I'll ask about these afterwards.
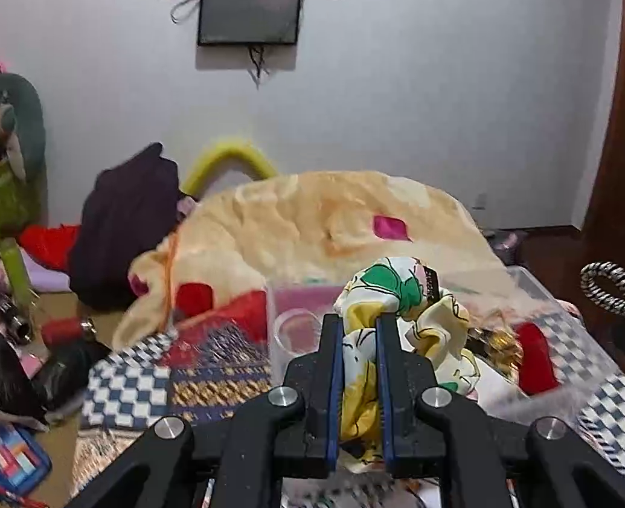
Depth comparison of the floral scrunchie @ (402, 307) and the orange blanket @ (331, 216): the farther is the orange blanket.
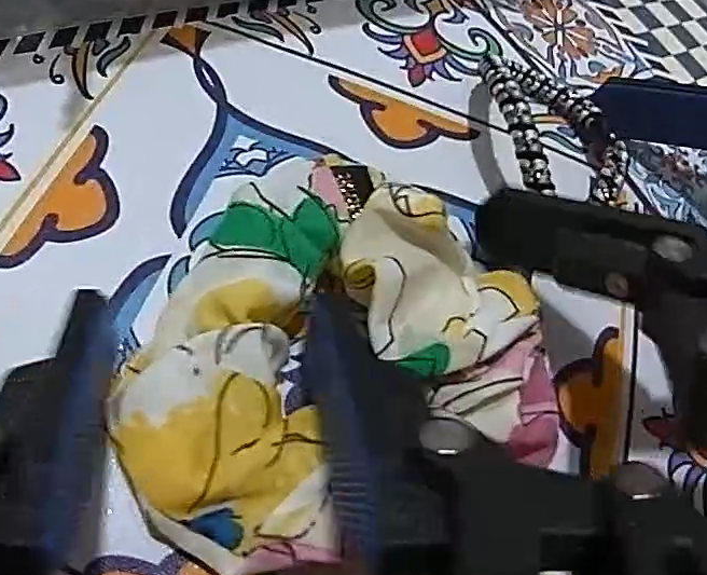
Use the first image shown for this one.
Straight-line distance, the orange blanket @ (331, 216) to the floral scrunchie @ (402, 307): 690mm.
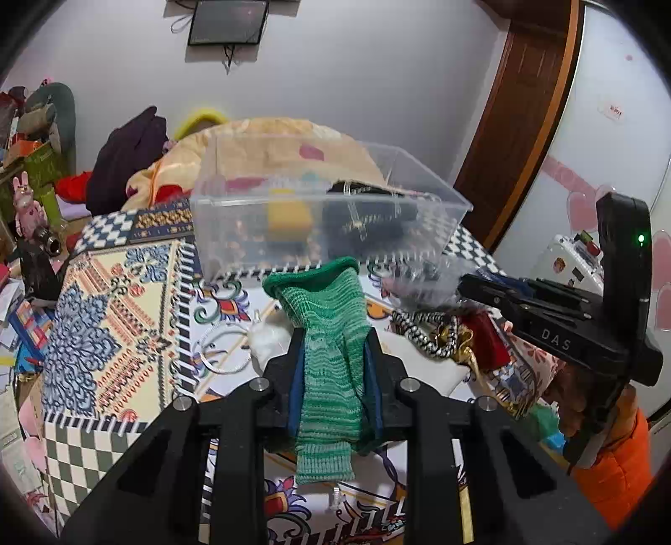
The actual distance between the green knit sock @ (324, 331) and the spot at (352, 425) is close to 45mm.
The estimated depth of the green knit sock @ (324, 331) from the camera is 117mm.
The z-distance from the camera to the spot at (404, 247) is 250mm.
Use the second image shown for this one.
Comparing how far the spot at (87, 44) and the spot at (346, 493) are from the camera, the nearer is the spot at (346, 493).
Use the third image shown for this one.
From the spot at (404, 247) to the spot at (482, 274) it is 85mm.
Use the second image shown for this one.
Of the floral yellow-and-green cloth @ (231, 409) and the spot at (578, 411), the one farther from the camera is the spot at (578, 411).
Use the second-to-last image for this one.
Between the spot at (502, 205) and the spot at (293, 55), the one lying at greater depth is the spot at (293, 55).
